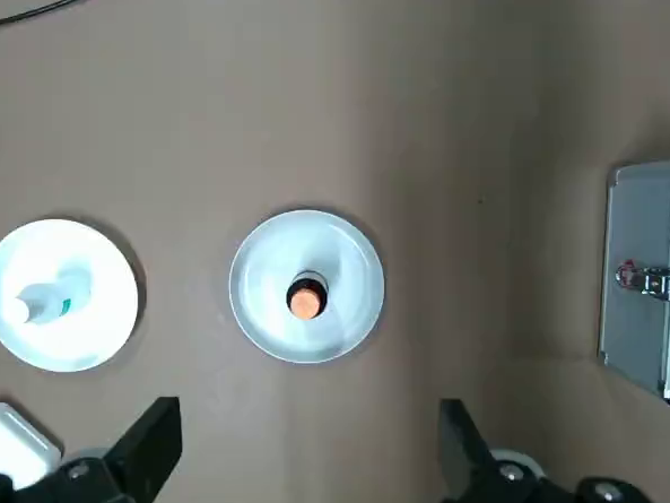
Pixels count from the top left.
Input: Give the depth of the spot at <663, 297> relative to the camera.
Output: About 0.437 m.
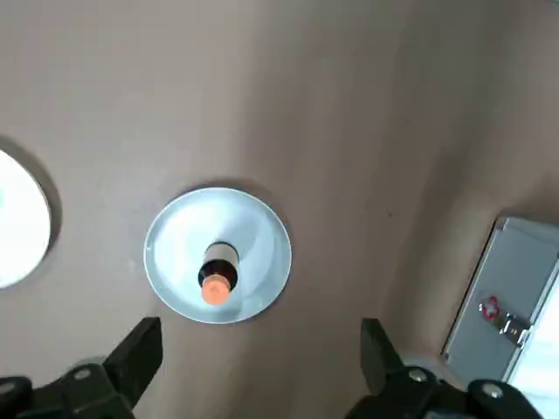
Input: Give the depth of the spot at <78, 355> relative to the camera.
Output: About 0.463 m.
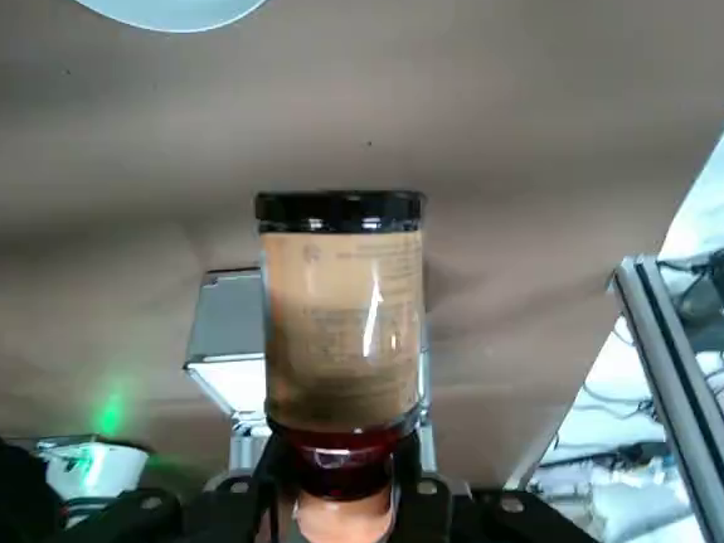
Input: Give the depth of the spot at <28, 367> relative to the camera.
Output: About 0.753 m.
